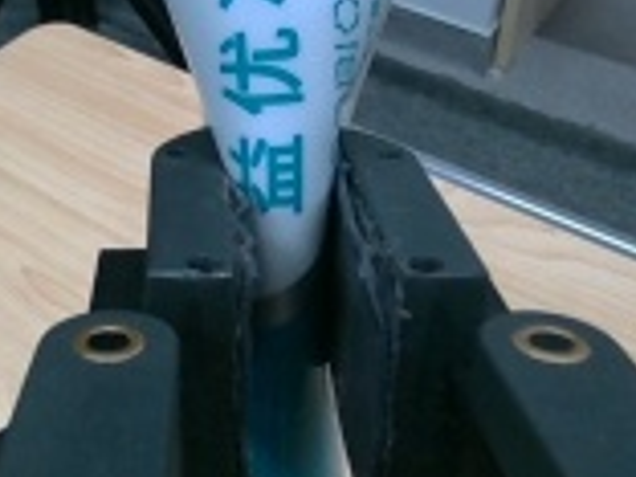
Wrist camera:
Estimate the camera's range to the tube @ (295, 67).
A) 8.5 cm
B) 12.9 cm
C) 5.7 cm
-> A) 8.5 cm
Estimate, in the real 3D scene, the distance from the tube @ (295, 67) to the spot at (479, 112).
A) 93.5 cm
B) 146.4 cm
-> B) 146.4 cm
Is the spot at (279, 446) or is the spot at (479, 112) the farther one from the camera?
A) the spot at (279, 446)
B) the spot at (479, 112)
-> B) the spot at (479, 112)
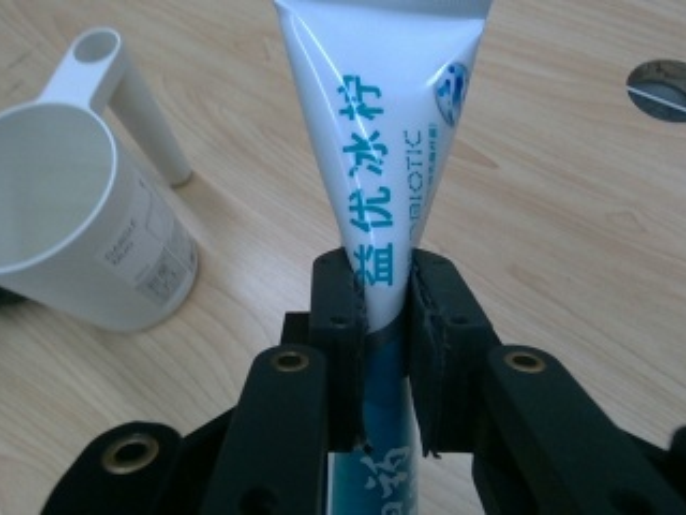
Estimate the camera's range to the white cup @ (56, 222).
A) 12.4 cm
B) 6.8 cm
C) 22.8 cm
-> C) 22.8 cm
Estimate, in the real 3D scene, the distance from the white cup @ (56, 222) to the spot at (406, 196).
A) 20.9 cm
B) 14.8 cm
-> A) 20.9 cm
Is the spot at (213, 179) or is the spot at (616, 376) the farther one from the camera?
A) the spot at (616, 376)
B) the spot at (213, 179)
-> B) the spot at (213, 179)
